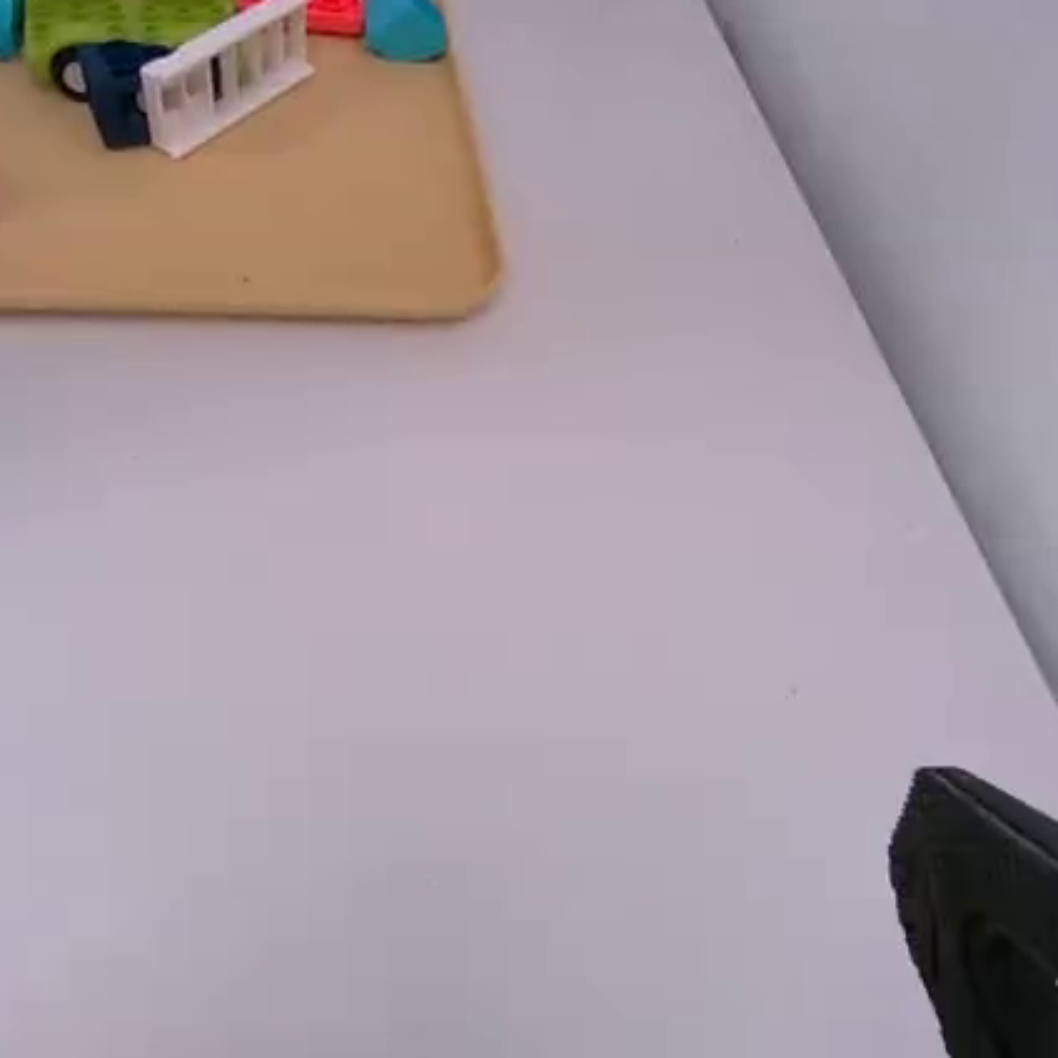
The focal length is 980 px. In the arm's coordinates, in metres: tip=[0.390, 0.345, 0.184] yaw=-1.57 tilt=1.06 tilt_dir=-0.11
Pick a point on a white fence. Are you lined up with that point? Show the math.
White fence: at (228, 76)
Going straight down, the gripper lands at: (289, 1027)
Error right in the picture ≈ -0.061 m
Error up in the picture ≈ 0.373 m
Picture right, in the arm's axes = (cos(yaw), sin(yaw)) = (cos(-1.57), sin(-1.57)) = (0.001, -1.000)
Picture up, in the arm's axes = (-sin(yaw), cos(yaw)) = (1.000, 0.001)
Move = error right * picture right + error up * picture up = -0.061 * (0.001, -1.000) + 0.373 * (1.000, 0.001) = (0.373, 0.061) m
New position = tip + move = (0.390, 0.345) + (0.373, 0.061) = (0.763, 0.406) m
Length of the move = sqrt(0.373^2 + 0.061^2) = 0.378 m
Lined up (within 0.02 m)? 0.378 >= 0.02, so no
